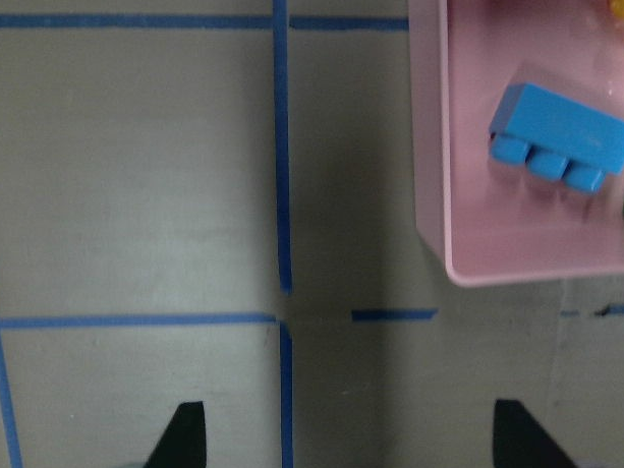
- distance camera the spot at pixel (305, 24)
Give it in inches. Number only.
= 13.9
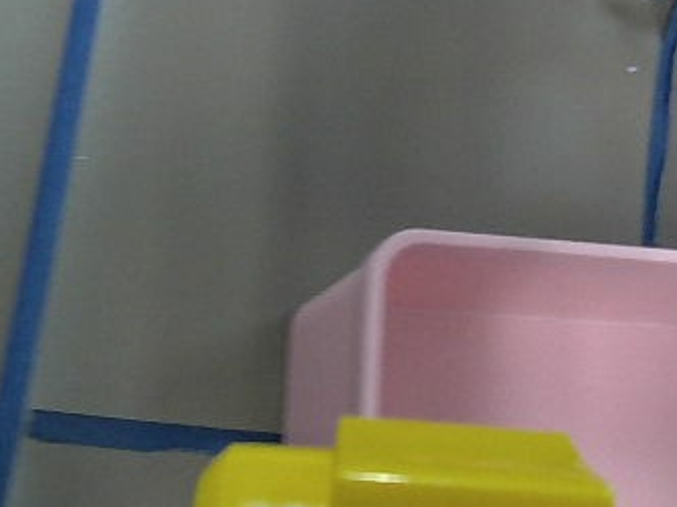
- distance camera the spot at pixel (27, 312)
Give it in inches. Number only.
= 12.4
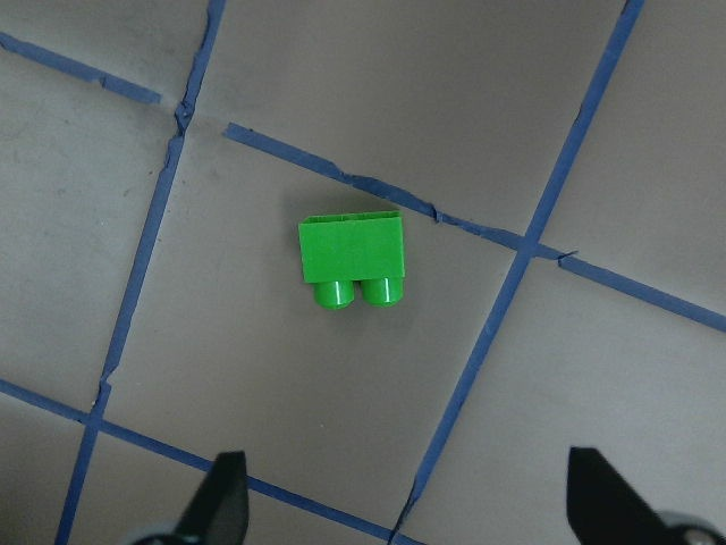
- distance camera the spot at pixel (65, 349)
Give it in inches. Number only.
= 15.0
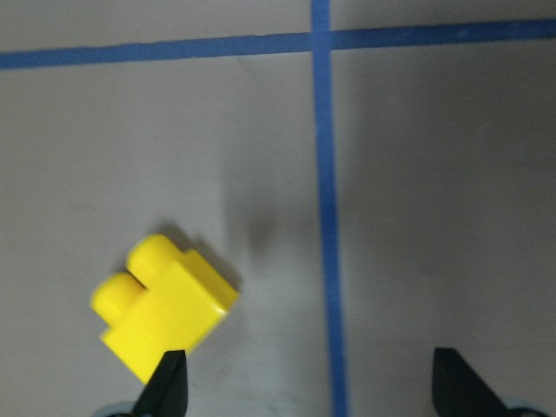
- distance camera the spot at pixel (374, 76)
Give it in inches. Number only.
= 8.2
